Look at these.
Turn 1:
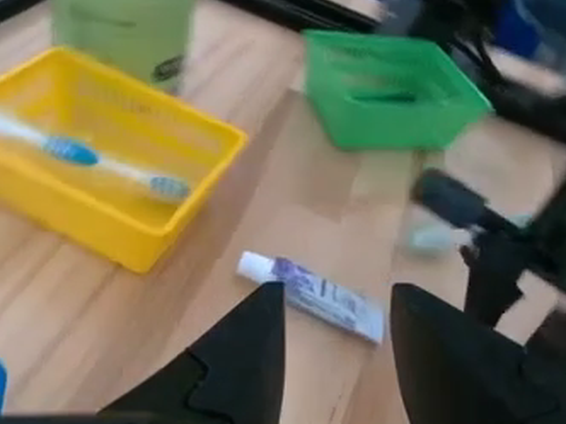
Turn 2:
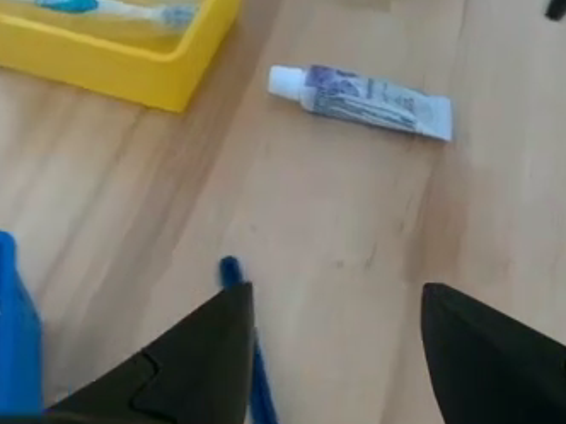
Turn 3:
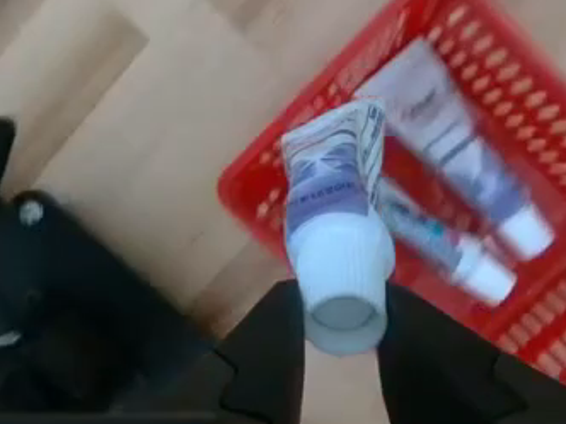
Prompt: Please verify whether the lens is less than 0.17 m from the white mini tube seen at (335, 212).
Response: Yes

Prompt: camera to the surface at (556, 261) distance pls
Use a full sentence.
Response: Seen from the camera, the surface at (556, 261) lies at a depth of 0.245 m.

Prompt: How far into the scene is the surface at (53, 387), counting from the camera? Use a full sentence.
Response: The picture puts the surface at (53, 387) at a depth of 0.205 m.

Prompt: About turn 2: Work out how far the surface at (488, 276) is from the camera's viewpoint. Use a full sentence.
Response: The distance from the camera to the surface at (488, 276) comes out to 0.258 m.

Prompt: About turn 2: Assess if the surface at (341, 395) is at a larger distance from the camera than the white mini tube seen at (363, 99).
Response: No

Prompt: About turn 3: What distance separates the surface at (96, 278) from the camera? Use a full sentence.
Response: The surface at (96, 278) appears at a camera distance of 0.234 m.

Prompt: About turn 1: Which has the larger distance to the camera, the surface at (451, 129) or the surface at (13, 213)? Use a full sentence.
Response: Given the surface at (451, 129) and the surface at (13, 213), the farther one from the lens is the surface at (451, 129).

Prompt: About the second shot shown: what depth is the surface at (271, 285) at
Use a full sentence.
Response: From the lens, the surface at (271, 285) is about 0.257 m away.

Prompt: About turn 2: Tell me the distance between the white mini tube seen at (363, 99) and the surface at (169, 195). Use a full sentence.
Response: The surface at (169, 195) lies at a distance from the white mini tube seen at (363, 99) of about 0.112 m.

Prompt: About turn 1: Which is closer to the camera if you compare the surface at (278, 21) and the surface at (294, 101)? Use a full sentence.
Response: Of the surface at (278, 21) and the surface at (294, 101), the lower depth value goes to the surface at (294, 101).

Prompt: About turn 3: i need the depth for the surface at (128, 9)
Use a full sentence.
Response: Seen from the camera, the surface at (128, 9) lies at a depth of 0.239 m.

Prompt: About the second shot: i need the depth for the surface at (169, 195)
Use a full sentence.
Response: The surface at (169, 195) lies at roughly 0.282 m from the camera.

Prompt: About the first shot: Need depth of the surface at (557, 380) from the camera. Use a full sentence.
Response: Along the camera's viewing axis, the surface at (557, 380) is 0.065 m out.

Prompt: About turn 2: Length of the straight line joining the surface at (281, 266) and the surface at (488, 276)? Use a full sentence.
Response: The actual distance between the surface at (281, 266) and the surface at (488, 276) is close to 0.097 m.

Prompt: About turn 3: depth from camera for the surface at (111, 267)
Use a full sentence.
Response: The picture puts the surface at (111, 267) at a depth of 0.233 m.

